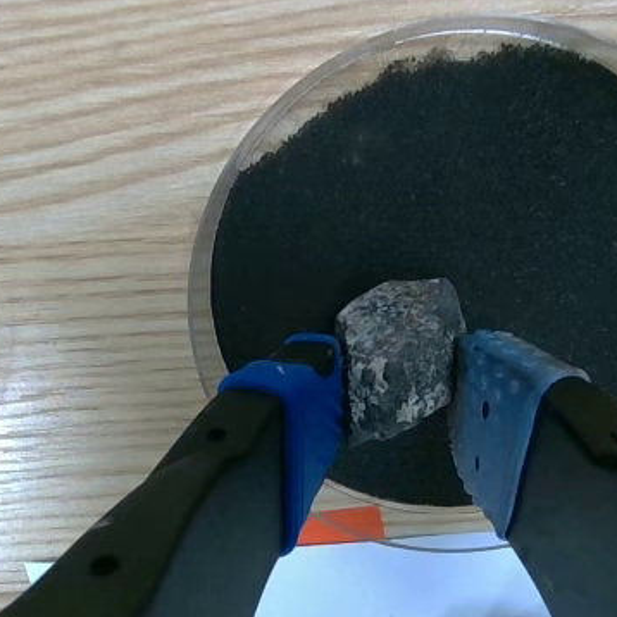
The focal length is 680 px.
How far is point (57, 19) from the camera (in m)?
0.10
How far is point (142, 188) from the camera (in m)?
0.11
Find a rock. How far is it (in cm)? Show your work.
Position in the image: (397, 330)
Endpoints: (347, 366), (453, 354)
Apparent span = √((453 − 347)² + (366 − 354)²) = 107 px
True span ≈ 2.2 cm
Distance = focal length × true span ÷ apparent span = 680 × 2.2 ÷ 107 = 14.0 cm
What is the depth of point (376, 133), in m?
0.11
